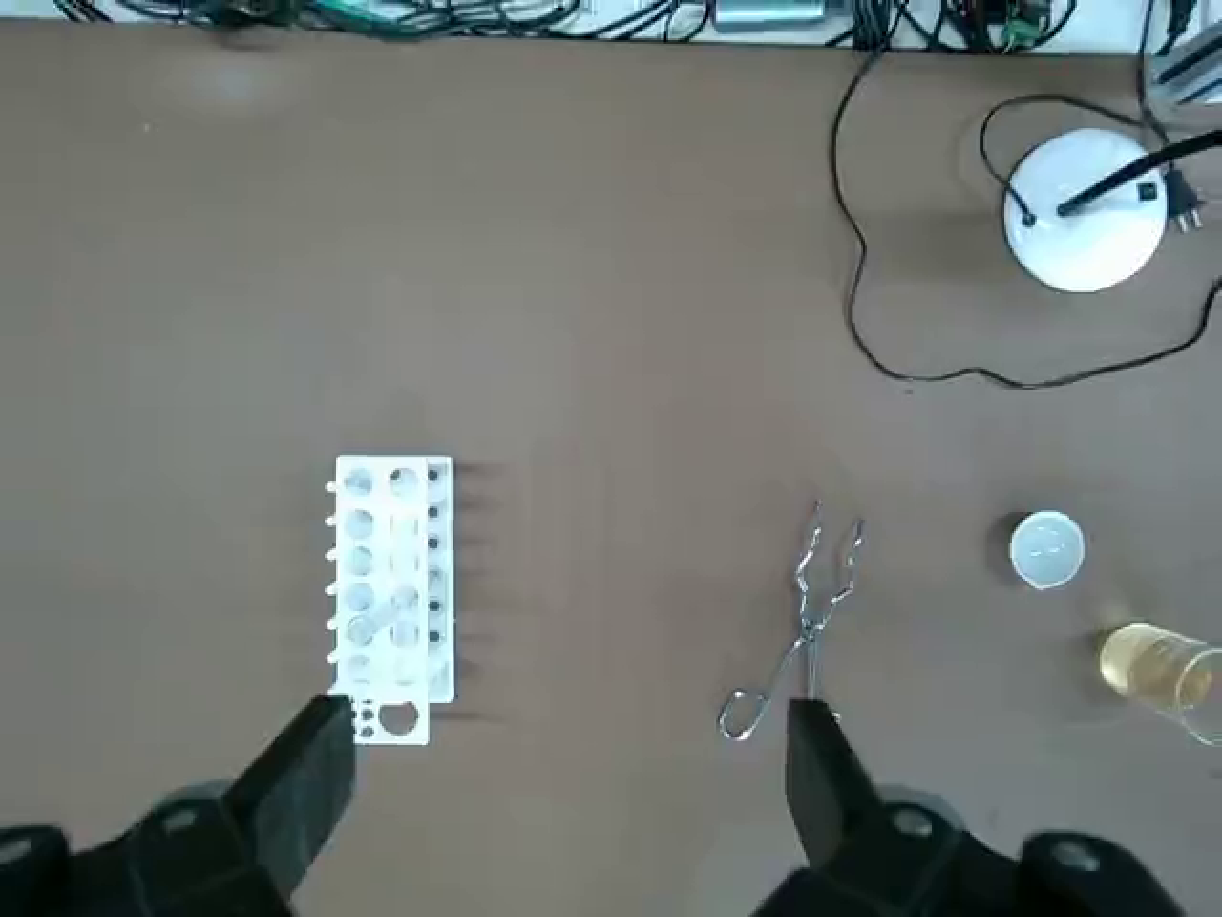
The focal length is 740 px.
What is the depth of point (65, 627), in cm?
66.2
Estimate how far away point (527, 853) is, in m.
0.674
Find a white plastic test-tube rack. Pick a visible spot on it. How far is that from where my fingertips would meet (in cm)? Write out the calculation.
Where the fingertips would meet: at (575, 709), depth ≈ 15.6 cm
White plastic test-tube rack: at (394, 598), depth ≈ 56.5 cm
Forward = object depth - fingertip depth = 56.5 - 15.6 = 40.9 cm
Right of the fingertips ≈ -16.0 cm
Down from the fingertips ≈ 4.9 cm
Straight-line distance = √(forward² + right² + down²) = √(40.9² + (-16.0)² + 4.9²) = 44.2 cm
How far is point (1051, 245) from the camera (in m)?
0.643
